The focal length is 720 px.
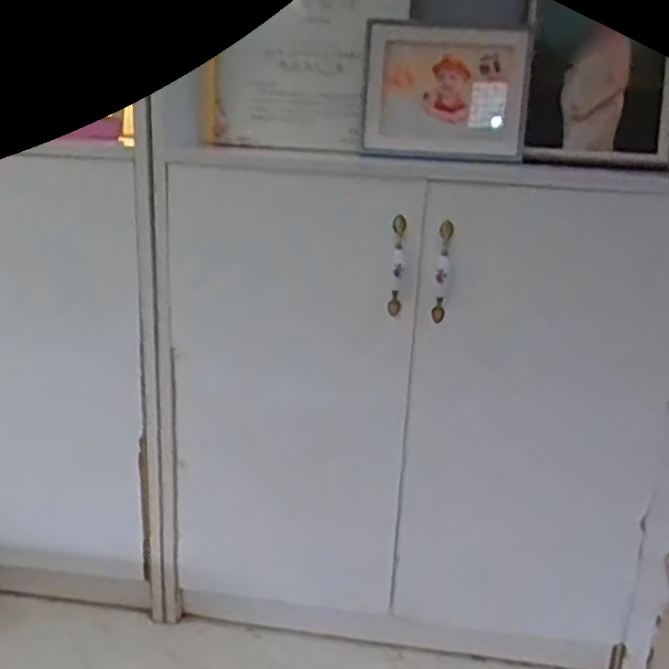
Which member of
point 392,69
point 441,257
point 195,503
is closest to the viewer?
point 441,257

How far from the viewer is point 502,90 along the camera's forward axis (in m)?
1.027

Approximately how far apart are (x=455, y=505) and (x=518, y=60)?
0.730 metres

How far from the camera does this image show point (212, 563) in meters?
1.208

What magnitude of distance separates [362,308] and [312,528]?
1.252 feet

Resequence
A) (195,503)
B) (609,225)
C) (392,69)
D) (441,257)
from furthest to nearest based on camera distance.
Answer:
(195,503)
(392,69)
(441,257)
(609,225)

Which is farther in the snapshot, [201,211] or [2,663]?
[2,663]

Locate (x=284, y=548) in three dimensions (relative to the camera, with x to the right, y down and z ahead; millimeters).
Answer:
(-83, 351, 1182)

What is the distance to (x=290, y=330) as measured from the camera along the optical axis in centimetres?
107.3

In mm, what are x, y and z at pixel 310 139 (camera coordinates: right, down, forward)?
(-41, -333, 1233)

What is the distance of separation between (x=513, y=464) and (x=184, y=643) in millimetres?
624

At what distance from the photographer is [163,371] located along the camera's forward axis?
111.1cm

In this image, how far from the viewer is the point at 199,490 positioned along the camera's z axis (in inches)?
45.82

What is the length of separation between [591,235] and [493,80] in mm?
292

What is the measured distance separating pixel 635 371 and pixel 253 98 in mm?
716

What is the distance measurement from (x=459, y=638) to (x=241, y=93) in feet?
3.224

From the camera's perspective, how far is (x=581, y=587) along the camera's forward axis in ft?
3.877

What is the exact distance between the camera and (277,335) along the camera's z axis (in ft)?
3.538

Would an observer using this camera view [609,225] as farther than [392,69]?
No

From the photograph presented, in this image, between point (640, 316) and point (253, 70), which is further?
point (253, 70)

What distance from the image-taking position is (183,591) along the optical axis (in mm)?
1237

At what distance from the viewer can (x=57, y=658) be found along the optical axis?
1158 millimetres

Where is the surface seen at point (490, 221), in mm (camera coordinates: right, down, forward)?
(209, -152, 970)
